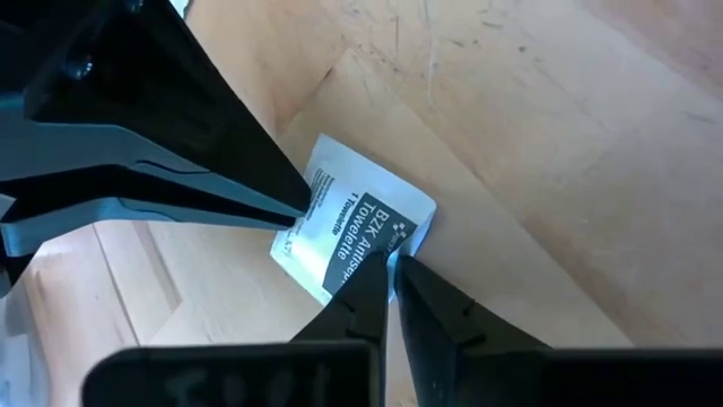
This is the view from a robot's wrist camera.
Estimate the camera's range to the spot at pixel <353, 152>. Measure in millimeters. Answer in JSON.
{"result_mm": 116}
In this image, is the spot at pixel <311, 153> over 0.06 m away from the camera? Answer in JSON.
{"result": true}
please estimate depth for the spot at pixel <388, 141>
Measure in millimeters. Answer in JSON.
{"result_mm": 112}
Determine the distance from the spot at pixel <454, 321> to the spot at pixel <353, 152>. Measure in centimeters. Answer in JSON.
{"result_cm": 6.6}
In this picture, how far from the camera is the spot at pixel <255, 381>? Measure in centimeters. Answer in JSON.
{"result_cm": 3.6}
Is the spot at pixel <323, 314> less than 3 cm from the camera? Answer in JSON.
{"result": false}
